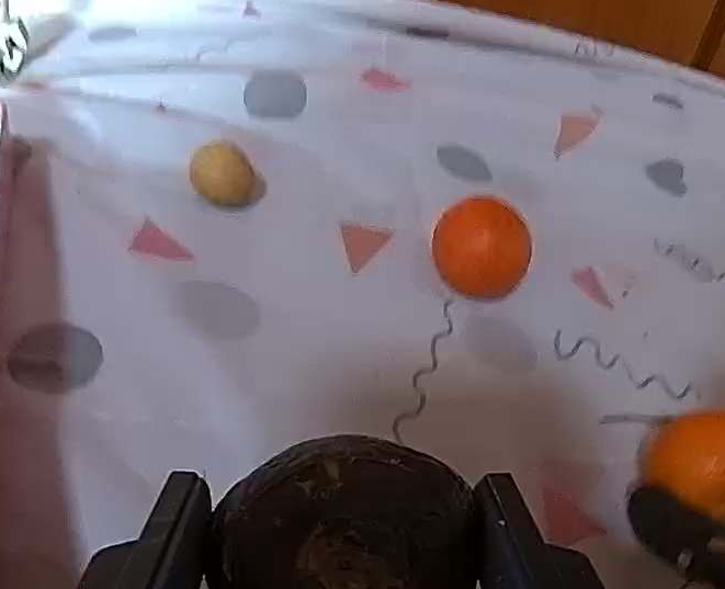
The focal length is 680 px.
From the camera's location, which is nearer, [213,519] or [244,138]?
[213,519]

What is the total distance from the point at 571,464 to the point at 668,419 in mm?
56

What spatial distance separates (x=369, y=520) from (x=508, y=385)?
138 millimetres

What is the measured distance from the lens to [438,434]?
0.207m

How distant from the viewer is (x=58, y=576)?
0.466ft

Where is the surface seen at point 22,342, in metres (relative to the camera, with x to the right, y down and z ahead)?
(-0.106, 0.015, 0.191)

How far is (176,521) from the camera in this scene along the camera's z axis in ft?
0.316

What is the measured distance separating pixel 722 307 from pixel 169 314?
0.259 metres

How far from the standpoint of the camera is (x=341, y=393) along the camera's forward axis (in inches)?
8.32

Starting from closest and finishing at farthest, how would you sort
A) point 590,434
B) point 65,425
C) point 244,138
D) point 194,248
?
point 65,425 → point 590,434 → point 194,248 → point 244,138

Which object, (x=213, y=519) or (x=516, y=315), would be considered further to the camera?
(x=516, y=315)

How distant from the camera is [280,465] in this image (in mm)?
109

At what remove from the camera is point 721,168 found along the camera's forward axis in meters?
0.381

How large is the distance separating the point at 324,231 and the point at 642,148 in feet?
0.698

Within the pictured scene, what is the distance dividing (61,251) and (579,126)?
0.895ft

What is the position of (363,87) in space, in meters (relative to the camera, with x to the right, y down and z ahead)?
(0.001, -0.104, 0.327)

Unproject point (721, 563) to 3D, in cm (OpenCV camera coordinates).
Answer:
(9.1, 6.7, 14.2)

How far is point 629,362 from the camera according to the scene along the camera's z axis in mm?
258

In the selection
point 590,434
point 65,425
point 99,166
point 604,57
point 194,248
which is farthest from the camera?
point 604,57

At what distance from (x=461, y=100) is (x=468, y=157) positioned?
31mm

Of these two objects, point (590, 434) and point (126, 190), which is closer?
point (590, 434)

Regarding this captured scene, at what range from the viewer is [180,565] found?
90 mm

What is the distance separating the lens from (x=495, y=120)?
1.143 ft
